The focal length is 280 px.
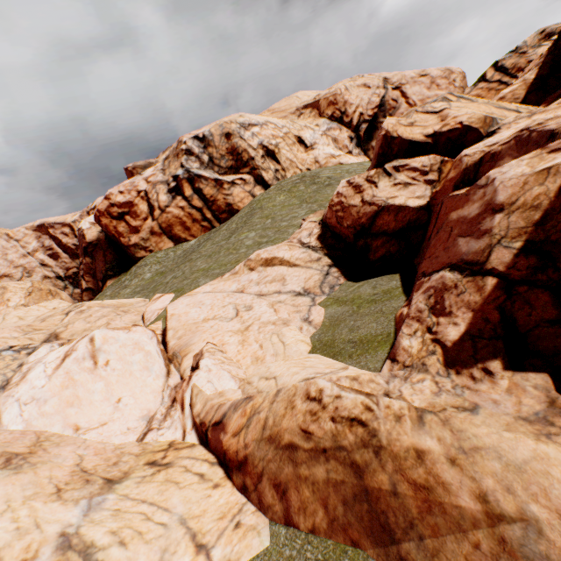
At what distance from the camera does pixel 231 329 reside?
11.4 metres

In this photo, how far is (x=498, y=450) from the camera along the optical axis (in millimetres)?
3686

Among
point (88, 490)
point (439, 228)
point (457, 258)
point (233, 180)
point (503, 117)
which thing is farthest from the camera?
point (233, 180)

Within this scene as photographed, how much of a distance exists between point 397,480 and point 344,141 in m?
55.4

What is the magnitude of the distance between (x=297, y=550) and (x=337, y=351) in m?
5.15

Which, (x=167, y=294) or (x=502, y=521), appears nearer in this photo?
(x=502, y=521)

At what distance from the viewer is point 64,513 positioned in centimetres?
480

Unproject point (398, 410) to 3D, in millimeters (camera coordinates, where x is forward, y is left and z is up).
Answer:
(4672, -1964, -2168)

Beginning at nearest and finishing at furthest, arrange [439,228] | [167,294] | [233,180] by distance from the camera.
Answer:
[439,228], [167,294], [233,180]

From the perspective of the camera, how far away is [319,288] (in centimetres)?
1353

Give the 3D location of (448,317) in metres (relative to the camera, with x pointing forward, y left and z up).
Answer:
(6.56, -3.92, -0.87)

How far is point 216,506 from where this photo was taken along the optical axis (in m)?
5.51

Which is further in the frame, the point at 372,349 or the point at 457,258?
the point at 372,349

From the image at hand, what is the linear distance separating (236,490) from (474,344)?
18.8ft

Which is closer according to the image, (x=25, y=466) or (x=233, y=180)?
(x=25, y=466)

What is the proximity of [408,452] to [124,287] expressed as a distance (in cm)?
3711

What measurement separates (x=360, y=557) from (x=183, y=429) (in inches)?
206

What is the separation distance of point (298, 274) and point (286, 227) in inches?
377

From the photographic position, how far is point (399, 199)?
40.1 ft

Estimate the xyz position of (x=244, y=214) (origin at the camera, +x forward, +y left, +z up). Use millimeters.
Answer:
(32969, 4173, 7779)

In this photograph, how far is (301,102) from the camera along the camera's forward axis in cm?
5647

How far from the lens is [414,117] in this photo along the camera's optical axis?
15414mm

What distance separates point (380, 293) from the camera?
11.1 m
